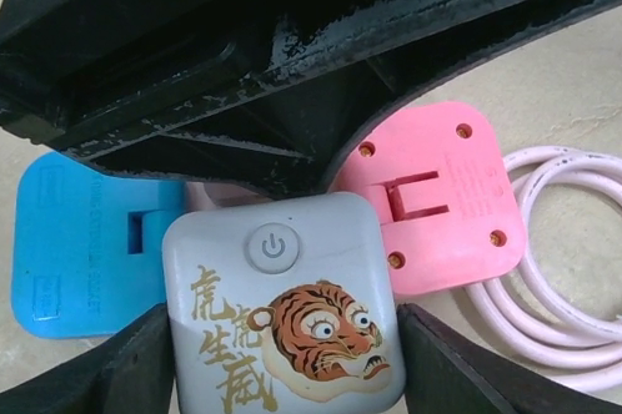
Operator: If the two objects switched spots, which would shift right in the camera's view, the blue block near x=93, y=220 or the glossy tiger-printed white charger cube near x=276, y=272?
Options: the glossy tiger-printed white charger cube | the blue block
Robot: the blue block
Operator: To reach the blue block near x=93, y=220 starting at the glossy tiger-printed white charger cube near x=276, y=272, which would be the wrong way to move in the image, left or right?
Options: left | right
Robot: right
